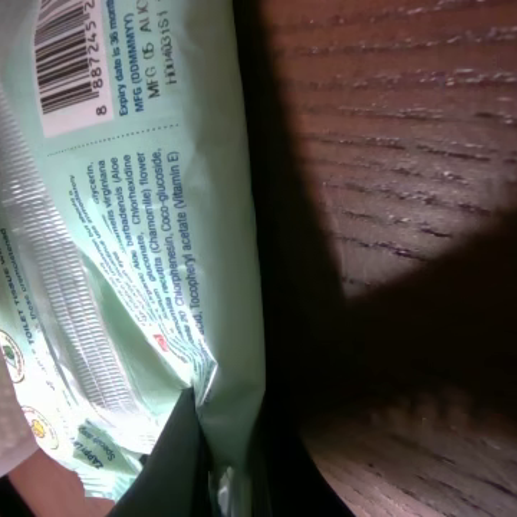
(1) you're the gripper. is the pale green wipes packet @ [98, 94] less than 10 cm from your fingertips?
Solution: yes
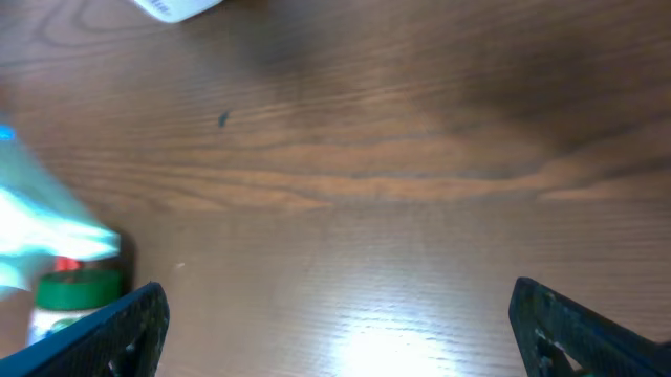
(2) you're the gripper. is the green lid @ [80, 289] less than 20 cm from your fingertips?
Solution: no
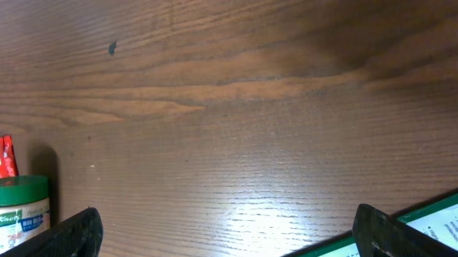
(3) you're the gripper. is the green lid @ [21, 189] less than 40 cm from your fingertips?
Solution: yes
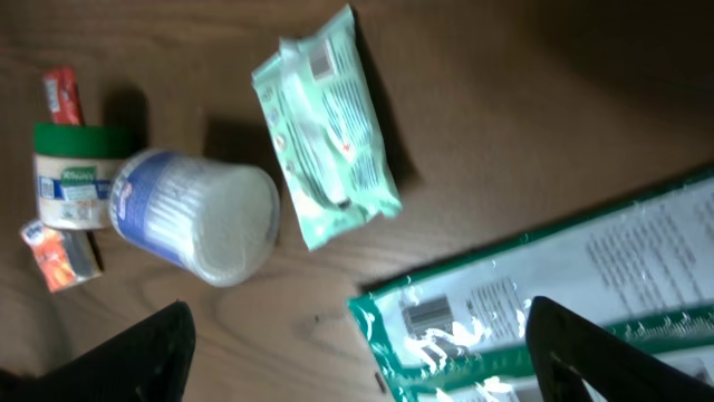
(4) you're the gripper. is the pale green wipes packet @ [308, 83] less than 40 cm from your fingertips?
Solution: yes
